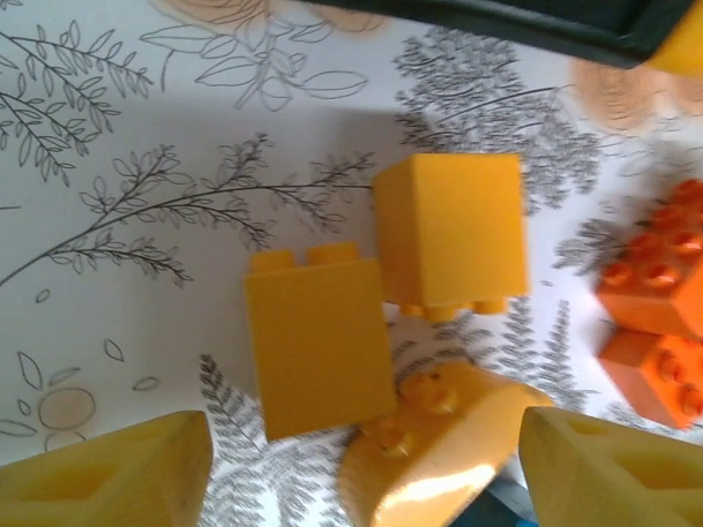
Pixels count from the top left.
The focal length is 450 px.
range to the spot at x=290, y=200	133 millimeters.
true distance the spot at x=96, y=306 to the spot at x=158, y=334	17 millimeters.
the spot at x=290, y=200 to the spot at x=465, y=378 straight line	73 millimeters.
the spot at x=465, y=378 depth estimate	128 millimeters.
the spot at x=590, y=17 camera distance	122 millimeters.
